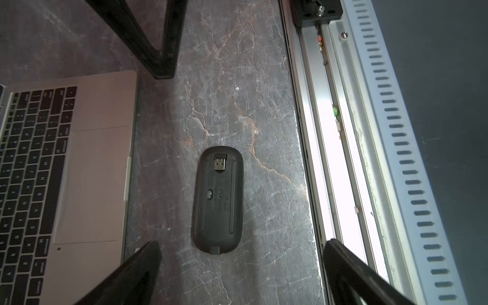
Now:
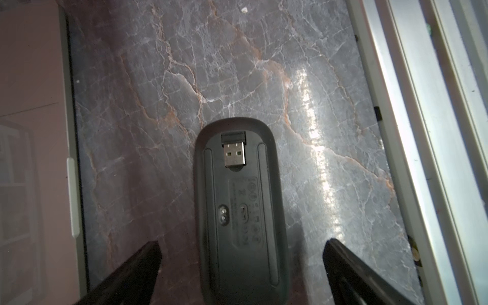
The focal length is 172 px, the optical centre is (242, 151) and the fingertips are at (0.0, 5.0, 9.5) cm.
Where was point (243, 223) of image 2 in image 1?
[219, 200]
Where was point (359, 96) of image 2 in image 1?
[293, 142]
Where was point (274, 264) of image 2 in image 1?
[232, 222]
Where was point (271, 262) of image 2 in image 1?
[231, 221]
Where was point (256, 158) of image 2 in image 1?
[230, 168]
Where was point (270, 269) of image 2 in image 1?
[230, 224]
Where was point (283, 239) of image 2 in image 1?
[239, 211]
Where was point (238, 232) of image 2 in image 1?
[216, 204]
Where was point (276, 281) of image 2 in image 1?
[231, 231]
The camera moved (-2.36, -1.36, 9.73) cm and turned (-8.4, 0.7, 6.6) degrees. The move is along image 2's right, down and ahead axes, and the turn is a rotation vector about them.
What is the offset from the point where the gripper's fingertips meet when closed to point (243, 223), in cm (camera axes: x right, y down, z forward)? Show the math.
Same point in image 1: (219, 200)
Lens distortion: small
Without the rotation = (219, 200) rotated by (8.4, -0.7, -6.6) degrees = (222, 176)
Parallax in y = 176 - 223 = -47 px
Pixels from centre = 176 - 151 = 25 px
Depth = (focal length * move down - pixels from centre * move ahead) / parallax = (172 * (-1.36) - 25 * 9.73) / (-47) = (-233.92 - 243.25) / (-47) = -477.17 / (-47) = 10.2 cm
Right of the camera ~ 0.1 cm
Down from the camera ~ 4.0 cm
From the fingertips = (right, down, depth) - fingertips = (0.1, 4.0, 10.2) - (0.0, 5.0, 9.5) = (0.1, -1.0, 0.7) cm
Between the fingers? maybe
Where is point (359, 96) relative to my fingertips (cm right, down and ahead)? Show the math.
Same point in image 1: (293, 142)
Lens distortion: small
Without the rotation = (293, 142) rotated by (8.4, -0.7, -6.6) degrees = (289, 111)
Parallax in x = 289 - 359 = -70 px
Pixels from centre = 289 - 242 = 47 px
Depth = (focal length * move right - pixels from centre * move ahead) / parallax = (172 * (-2.36) - 47 * 9.73) / (-70) = (-405.92 - 457.31) / (-70) = -863.23 / (-70) = 12.3 cm
Right of the camera ~ 8.4 cm
Down from the camera ~ -3.7 cm
From the fingertips = (right, down, depth) - fingertips = (8.4, -3.7, 12.3) - (0.0, 5.0, 9.5) = (8.4, -8.7, 2.8) cm
Between the fingers? no
